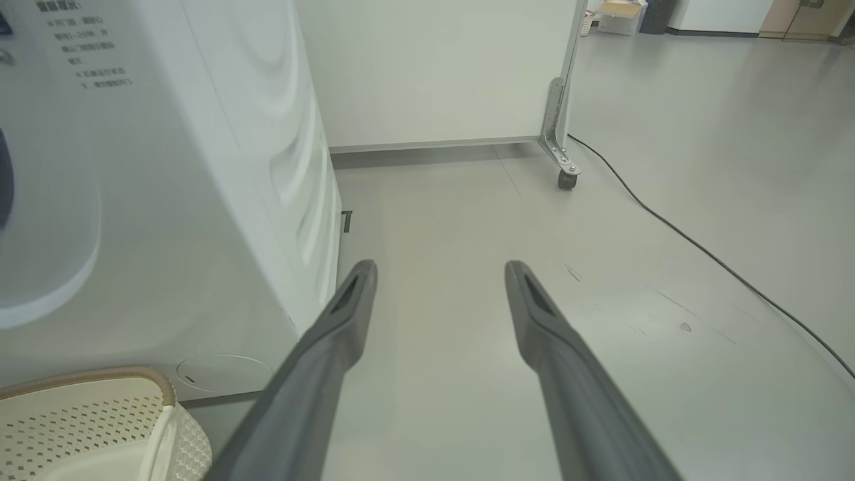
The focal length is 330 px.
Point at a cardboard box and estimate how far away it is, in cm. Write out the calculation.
Position in the image: (624, 24)
Opposite edges: (600, 18), (641, 18)
Size in pixels = 641 - 600 = 41 px
Actual size ≈ 27.8 cm
Distance from the camera = focal length · actual size / size in pixels = 330 · 27.8 / 41 = 223.8 cm
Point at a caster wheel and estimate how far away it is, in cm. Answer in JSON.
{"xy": [565, 179], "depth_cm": 84.0}
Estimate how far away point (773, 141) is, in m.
1.076
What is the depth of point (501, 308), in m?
0.587
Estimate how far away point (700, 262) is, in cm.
67.2
